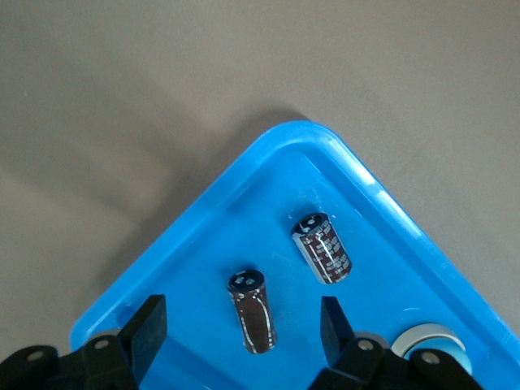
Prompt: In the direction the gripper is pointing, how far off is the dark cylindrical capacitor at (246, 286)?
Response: About 75 millimeters.

